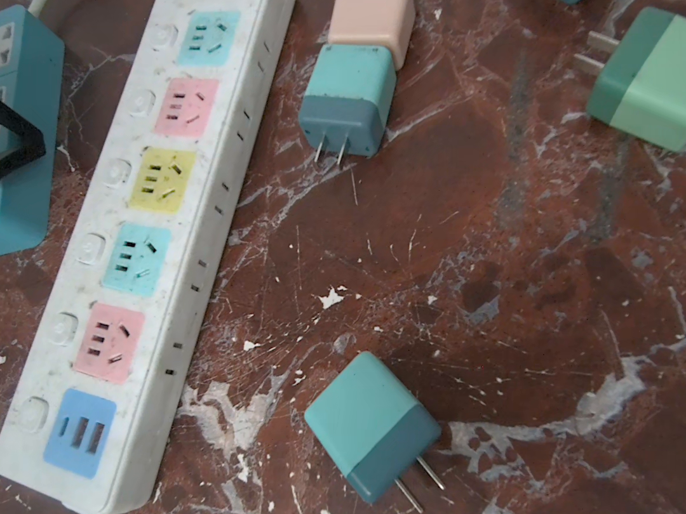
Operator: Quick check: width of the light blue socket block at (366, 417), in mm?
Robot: Roughly 46 mm
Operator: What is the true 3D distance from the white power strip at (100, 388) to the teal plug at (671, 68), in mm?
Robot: Roughly 292 mm
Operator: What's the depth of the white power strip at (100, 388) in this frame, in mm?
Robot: Roughly 212 mm
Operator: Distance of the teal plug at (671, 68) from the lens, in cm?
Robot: Roughly 18.1 cm
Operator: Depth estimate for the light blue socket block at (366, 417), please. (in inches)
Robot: Roughly 7.1 in
